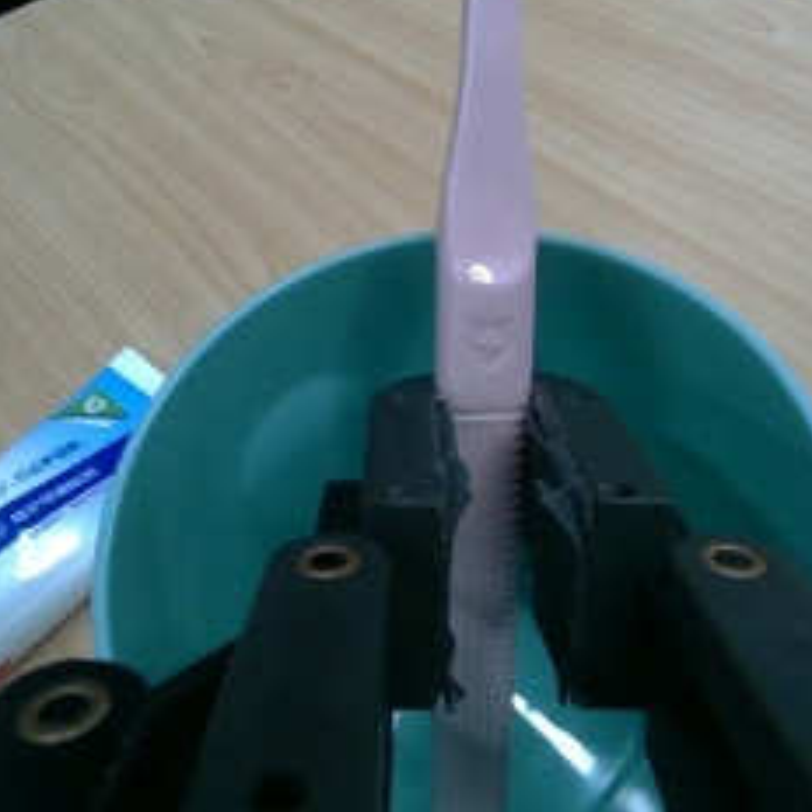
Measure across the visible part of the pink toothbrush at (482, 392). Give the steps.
True size ≈ 1.0 cm
Edge pixels: (442, 392), (526, 394)
Size in pixels = √((526 - 442)² + (394 - 392)²) = 84 px
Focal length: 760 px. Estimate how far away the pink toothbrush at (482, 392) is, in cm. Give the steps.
Depth = focal length × true size / size in pixels = 760 × 1.0 / 84 = 9.0 cm
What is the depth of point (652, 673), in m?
0.075
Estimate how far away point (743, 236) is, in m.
0.245
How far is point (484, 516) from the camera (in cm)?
9.7
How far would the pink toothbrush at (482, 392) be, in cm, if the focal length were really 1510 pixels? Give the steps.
Depth = focal length × true size / size in pixels = 1510 × 1.0 / 84 = 18.0 cm
